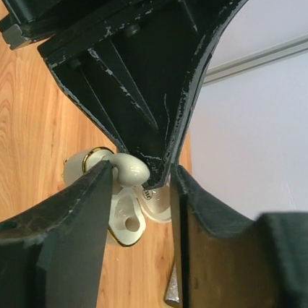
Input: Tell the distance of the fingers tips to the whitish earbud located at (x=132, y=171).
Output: It measures 1.0 cm.
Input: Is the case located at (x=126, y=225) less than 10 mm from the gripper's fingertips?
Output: no
